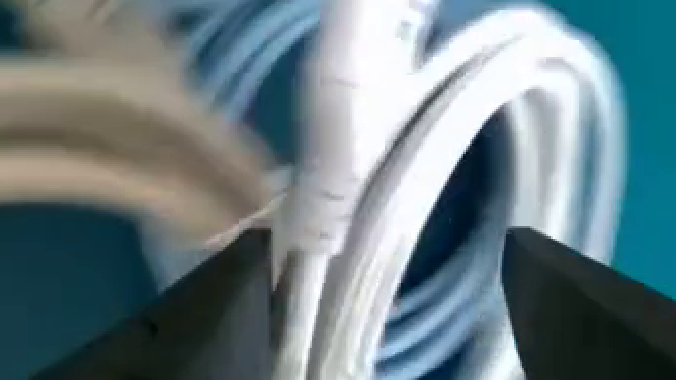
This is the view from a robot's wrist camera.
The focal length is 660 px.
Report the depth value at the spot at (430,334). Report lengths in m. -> 0.216
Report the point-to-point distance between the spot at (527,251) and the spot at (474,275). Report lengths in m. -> 0.123
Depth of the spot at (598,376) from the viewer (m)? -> 0.078
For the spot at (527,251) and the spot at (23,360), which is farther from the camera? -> spot at (23,360)
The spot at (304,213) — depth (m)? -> 0.096
